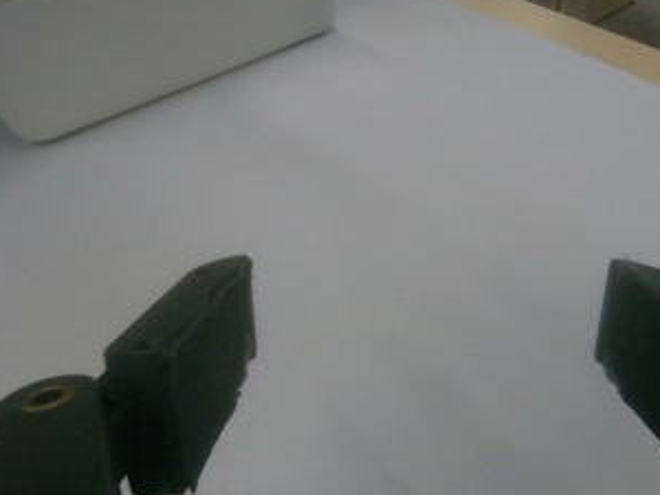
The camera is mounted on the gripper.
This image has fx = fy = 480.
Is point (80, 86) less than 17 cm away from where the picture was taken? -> No.
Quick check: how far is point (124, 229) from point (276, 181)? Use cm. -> ~9.0 cm.
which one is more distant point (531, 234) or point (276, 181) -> Point (276, 181).
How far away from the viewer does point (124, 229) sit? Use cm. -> ~28.4 cm.
